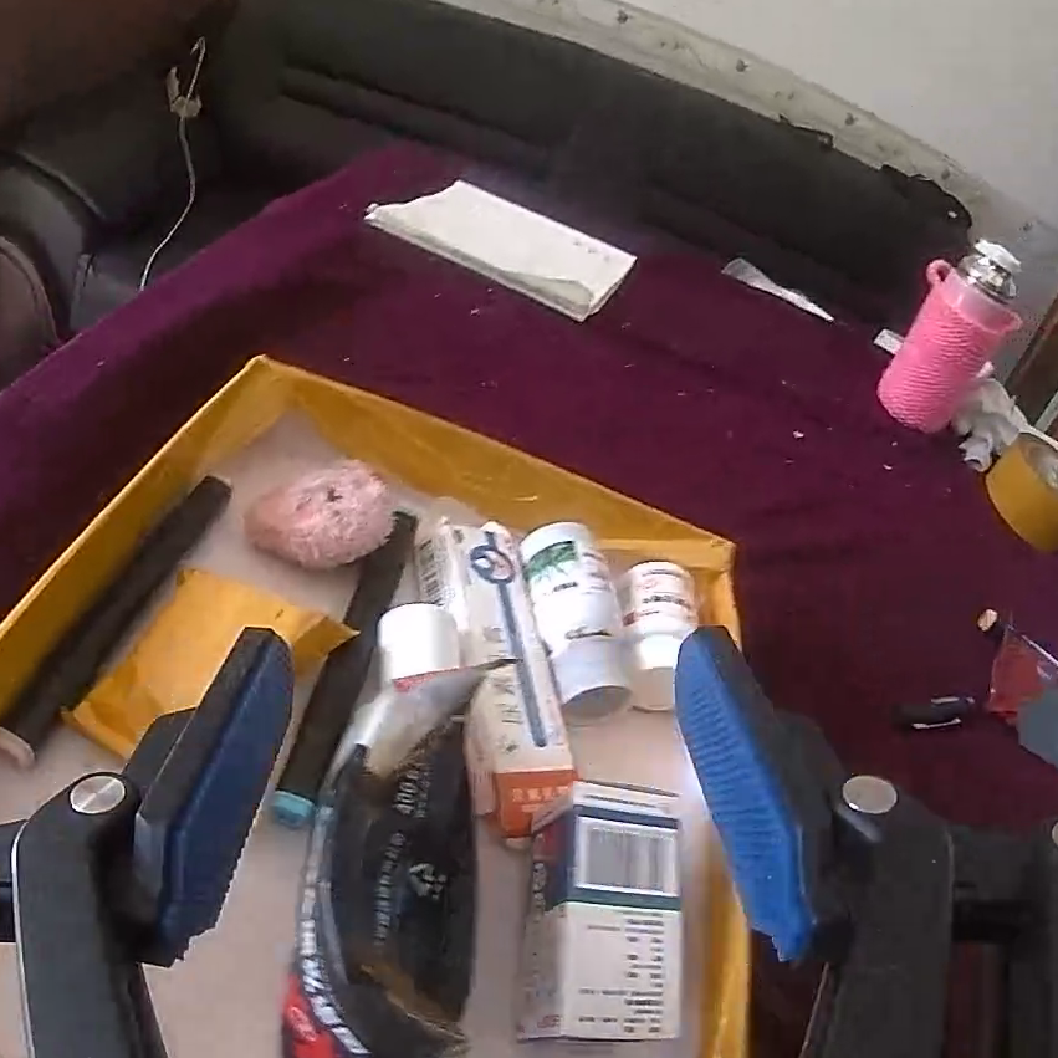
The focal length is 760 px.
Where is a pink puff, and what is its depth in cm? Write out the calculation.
Pixel: (315, 516)
Endpoints: (240, 526), (395, 509)
Size in the image = √((395 − 240)² + (526 − 509)²) = 156 px
Physical size ≈ 6.0 cm
Distance = focal length × physical size ÷ size in the image = 760 × 6.0 ÷ 156 = 29.2 cm
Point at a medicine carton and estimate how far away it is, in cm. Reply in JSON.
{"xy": [606, 919], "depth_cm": 17.1}
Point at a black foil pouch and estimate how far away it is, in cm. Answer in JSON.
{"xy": [387, 905], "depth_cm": 15.9}
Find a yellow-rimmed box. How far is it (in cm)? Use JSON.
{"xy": [474, 456], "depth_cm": 32.3}
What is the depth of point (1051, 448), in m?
0.576
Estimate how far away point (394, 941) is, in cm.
15.1
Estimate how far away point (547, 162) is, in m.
1.441
